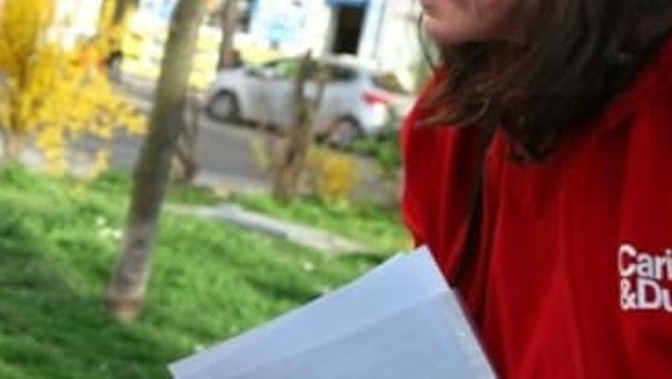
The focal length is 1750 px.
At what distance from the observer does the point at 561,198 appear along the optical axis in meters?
2.02

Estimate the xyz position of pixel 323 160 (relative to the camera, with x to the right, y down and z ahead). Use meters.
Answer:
(-0.12, -0.27, 16.00)

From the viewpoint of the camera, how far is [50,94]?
41.6 ft

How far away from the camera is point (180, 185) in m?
15.0

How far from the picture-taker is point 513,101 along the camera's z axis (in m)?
1.99

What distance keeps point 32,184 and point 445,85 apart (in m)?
9.93

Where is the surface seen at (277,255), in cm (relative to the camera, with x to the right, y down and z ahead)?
(-37, 41, 1093)

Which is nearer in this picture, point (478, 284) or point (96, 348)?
point (478, 284)

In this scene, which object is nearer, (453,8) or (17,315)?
(453,8)

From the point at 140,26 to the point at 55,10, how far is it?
1814 centimetres

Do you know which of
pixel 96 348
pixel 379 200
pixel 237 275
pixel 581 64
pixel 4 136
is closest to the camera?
pixel 581 64

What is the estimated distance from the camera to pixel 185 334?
7723 mm

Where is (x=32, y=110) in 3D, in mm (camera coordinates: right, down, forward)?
(-2240, -580, 12841)

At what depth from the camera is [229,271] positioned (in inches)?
378

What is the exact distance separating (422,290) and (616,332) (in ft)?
0.75

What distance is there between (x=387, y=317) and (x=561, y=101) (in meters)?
0.33

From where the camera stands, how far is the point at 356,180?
54.0 ft

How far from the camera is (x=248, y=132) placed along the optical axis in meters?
26.3

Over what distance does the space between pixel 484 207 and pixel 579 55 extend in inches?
14.4

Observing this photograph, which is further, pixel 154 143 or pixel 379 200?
pixel 379 200

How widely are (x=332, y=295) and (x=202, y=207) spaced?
11681mm

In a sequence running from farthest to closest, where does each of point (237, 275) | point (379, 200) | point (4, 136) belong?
point (379, 200)
point (4, 136)
point (237, 275)

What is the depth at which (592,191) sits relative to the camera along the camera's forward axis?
6.53 feet
